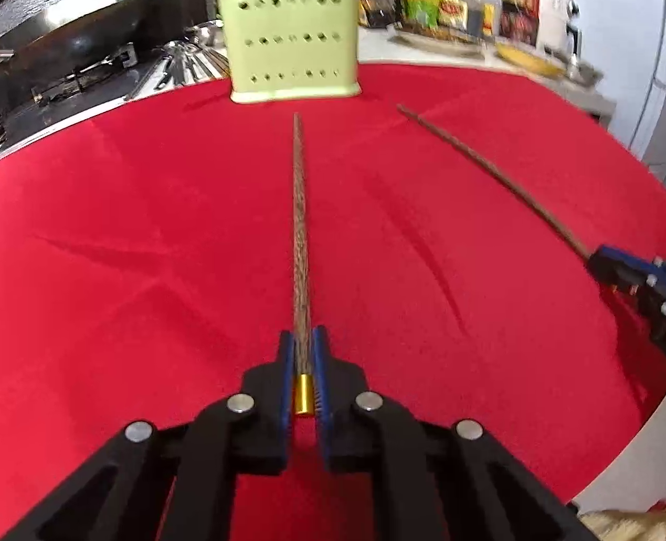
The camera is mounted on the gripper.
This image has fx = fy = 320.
Prompt: Depth order question: does the brown chopstick seen at [300, 224] come after the pale green perforated holder seen at [294, 40] going away from the camera?
Response: nope

Prompt: Depth order question: does the dark wok seen at [80, 35] come after pixel [194, 157] going away from the camera?
Response: yep

Prompt: Depth order question: does pixel [44, 225] come after pixel [48, 124] going away from the camera?
Response: nope

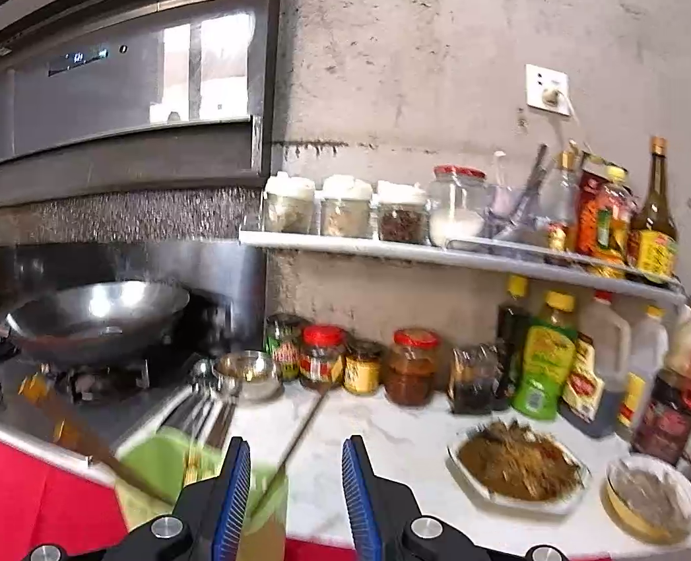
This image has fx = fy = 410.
Prompt: Depth order question: does pixel [254, 233] come after pixel [230, 233] going away from the camera?
Response: nope

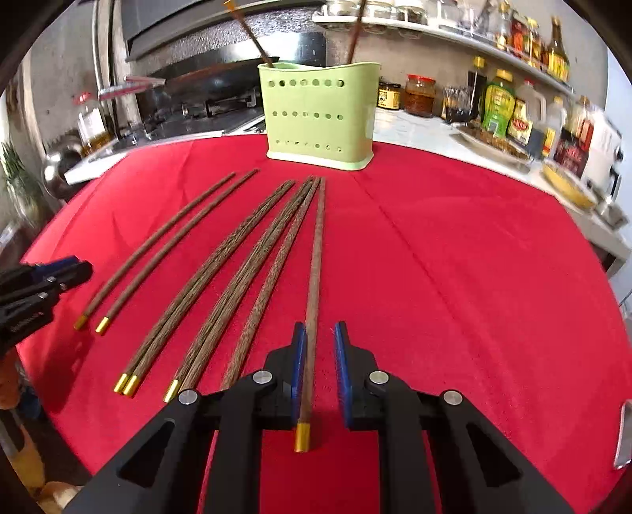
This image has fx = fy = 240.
Prompt: Depth order question: does the red cloth seen at [473, 277] come after the green holder seen at [319, 114] going away from the camera?
Response: nope

